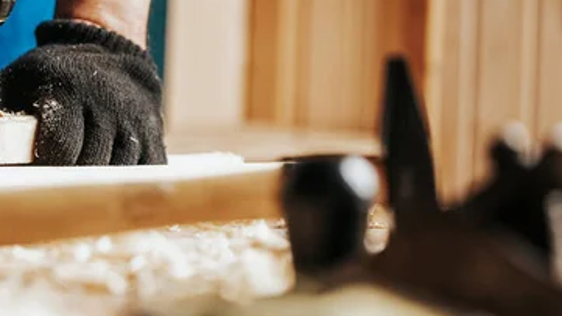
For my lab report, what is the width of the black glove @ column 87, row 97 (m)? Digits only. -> 0.10
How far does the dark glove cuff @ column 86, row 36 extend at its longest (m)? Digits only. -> 0.09
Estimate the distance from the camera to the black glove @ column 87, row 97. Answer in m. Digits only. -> 1.32
